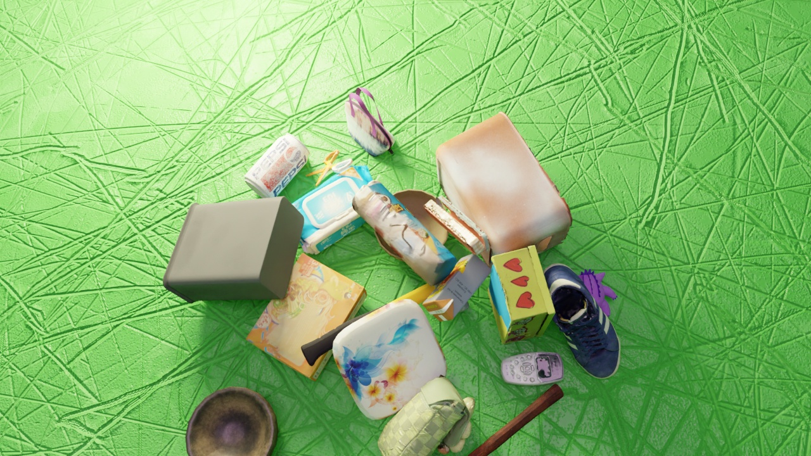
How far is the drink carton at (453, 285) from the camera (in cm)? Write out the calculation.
Edges: (482, 260), (434, 316)
Physical size parallel to the image plane ≈ 13.6 cm
Size in pixels = √((482 - 434)² + (316 - 260)²) = 74 px
Focal length ≈ 580 px
Depth = focal length × physical size / size in pixels = 580 × 13.6 / 74 = 106.6 cm
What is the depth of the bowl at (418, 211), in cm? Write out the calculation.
Edges: (381, 247), (443, 225)
Physical size parallel to the image plane ≈ 13.2 cm
Size in pixels = √((443 - 381)² + (247 - 225)²) = 66 px
Depth = focal length × physical size / size in pixels = 580 × 13.2 / 66 = 116.0 cm
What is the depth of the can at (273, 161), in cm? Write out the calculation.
Edges: (300, 141), (255, 192)
Physical size parallel to the image plane ≈ 14.4 cm
Size in pixels = √((300 - 255)² + (192 - 141)²) = 68 px
Depth = focal length × physical size / size in pixels = 580 × 14.4 / 68 = 122.8 cm
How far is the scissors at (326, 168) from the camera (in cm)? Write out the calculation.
Edges: (308, 176), (337, 149)
Physical size parallel to the image plane ≈ 8.4 cm
Size in pixels = √((337 - 308)² + (176 - 149)²) = 40 px
Depth = focal length × physical size / size in pixels = 580 × 8.4 / 40 = 121.8 cm
